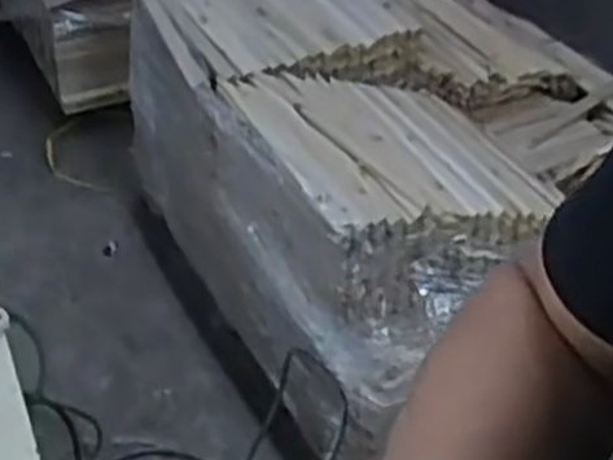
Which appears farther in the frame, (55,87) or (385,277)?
(55,87)

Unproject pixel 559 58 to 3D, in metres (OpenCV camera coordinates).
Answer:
(0.491, -0.337, 1.940)

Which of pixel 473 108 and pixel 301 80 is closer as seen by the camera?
pixel 301 80

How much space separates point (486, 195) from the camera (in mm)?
1449

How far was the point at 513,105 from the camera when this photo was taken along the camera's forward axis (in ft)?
6.053

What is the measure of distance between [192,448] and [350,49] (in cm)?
73.3

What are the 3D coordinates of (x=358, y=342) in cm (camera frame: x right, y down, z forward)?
(7.1, 15.9, 137.1)

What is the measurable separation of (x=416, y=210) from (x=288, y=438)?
45.5 centimetres

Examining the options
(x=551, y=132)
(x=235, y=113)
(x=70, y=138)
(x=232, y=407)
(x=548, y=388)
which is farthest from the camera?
(x=70, y=138)

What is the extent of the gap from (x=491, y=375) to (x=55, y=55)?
198.1cm

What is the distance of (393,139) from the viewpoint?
4.954ft

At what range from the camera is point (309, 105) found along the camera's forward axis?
4.957ft

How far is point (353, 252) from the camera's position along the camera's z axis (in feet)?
4.286

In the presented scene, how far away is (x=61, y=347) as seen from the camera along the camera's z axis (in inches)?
67.62

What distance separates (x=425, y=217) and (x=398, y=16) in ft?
2.162

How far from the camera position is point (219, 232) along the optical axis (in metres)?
1.673

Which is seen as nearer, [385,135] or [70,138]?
[385,135]

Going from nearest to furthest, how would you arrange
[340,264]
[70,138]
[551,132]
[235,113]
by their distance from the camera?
[340,264] < [235,113] < [551,132] < [70,138]

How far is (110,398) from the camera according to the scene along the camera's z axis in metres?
1.674

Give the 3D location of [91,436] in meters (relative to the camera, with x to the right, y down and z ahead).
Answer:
(-0.368, 0.353, 1.603)

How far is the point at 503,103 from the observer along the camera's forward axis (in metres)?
1.843

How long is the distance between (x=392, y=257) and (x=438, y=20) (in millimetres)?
786

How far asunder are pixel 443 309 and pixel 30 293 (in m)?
0.846
